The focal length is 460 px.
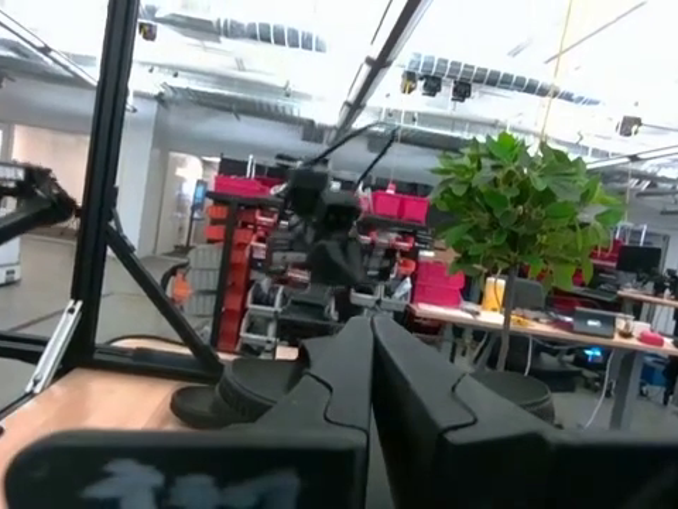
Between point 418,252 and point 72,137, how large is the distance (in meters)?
3.462

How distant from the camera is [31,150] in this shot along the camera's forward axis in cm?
394.0

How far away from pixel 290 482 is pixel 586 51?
4.009m

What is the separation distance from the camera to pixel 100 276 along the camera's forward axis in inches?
27.05

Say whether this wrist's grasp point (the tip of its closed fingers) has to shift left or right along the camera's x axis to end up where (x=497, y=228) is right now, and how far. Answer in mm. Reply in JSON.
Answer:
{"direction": "right", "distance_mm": 174}

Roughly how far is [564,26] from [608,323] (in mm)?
2097

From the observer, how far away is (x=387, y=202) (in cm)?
214.7

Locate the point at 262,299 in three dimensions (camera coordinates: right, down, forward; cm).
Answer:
(-38.9, 22.3, 227.5)

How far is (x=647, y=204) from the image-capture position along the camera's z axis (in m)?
4.462

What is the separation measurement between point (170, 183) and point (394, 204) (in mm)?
2886

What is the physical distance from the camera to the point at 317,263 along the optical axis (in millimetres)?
577

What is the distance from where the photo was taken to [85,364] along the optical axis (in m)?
0.692

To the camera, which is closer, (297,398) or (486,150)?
(297,398)

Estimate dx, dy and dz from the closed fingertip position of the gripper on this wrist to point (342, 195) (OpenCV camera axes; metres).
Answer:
(-0.003, -0.098, 0.504)

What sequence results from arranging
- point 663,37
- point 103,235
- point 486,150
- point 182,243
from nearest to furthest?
1. point 486,150
2. point 103,235
3. point 663,37
4. point 182,243

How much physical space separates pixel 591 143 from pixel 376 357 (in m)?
4.742

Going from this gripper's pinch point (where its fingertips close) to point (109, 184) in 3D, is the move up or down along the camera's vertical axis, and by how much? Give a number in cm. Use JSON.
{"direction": "up", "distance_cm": 12.4}

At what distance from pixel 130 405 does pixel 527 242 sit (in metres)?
0.553

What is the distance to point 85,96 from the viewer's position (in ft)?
13.123

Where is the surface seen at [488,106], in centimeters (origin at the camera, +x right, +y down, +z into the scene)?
(128.9, -128.3, 397.8)

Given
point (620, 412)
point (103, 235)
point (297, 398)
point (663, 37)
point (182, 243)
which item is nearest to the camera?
point (297, 398)

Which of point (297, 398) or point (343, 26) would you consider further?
point (343, 26)

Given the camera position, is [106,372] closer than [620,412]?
Yes

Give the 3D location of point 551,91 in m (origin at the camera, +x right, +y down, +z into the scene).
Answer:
(1.649, -1.270, 3.568)

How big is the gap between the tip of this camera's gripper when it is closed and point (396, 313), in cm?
210.5

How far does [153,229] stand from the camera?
13.990 ft

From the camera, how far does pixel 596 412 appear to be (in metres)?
2.784
